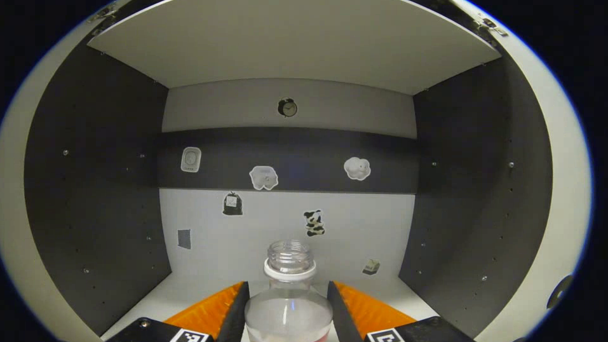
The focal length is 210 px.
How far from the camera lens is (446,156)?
260mm

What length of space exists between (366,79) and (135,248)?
1.623 ft

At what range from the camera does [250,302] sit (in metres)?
0.102

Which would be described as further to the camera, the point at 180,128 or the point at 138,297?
the point at 180,128

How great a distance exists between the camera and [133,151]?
0.751ft

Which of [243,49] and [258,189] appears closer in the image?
[243,49]

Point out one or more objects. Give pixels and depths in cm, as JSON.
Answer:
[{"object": "bottle", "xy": [288, 339], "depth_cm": 7.7}]

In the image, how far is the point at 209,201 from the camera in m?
0.310

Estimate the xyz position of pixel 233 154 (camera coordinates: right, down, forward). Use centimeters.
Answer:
(-11.3, -3.3, 31.3)

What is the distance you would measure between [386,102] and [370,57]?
0.388 feet

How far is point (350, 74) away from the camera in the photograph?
303 mm

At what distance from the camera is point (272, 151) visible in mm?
318

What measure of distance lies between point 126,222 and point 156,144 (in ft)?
0.548

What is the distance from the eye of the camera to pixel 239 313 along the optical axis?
9.1cm

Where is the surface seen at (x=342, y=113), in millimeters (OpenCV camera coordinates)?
(66, -111, 328)

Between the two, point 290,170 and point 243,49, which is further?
point 290,170

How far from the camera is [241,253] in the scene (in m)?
0.314

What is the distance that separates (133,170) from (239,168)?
177 mm
